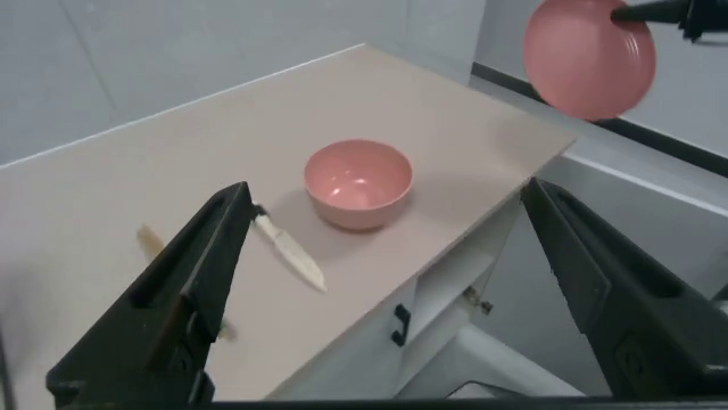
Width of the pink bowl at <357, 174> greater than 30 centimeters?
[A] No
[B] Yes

A

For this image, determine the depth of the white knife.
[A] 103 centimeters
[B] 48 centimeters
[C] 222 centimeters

B

